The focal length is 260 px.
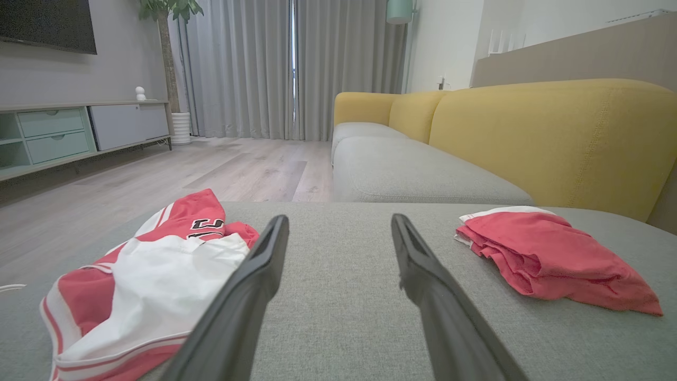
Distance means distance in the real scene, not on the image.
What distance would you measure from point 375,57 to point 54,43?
10.231 feet

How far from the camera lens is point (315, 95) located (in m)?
3.53

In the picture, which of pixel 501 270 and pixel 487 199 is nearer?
pixel 501 270

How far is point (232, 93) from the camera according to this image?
347.6cm

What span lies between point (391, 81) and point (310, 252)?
368.7cm

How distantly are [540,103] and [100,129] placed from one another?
2550 mm

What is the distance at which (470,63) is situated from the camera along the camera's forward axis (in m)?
1.77

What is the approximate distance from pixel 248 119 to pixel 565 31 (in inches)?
132.91

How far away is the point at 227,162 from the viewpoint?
2.33 metres

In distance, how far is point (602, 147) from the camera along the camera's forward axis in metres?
0.64

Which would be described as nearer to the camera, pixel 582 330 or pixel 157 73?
pixel 582 330

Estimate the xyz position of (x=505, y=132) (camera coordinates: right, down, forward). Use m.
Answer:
(0.632, -0.265, 0.965)

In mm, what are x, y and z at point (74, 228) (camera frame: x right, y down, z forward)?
(-1182, 121, 1108)

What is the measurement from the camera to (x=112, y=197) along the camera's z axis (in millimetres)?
1457

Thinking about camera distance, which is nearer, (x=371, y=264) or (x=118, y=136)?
(x=371, y=264)

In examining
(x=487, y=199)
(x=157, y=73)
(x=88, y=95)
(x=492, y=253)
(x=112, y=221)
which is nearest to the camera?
(x=492, y=253)

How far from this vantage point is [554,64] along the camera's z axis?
110.2cm

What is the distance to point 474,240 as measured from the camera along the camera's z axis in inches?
13.34

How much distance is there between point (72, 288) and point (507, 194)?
0.91 m

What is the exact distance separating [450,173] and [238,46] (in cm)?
351.5

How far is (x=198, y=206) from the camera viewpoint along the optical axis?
366mm

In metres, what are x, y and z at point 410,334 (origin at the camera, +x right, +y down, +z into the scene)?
(0.064, 0.119, 0.230)

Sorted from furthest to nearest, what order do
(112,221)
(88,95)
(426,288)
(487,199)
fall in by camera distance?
(88,95) → (112,221) → (487,199) → (426,288)
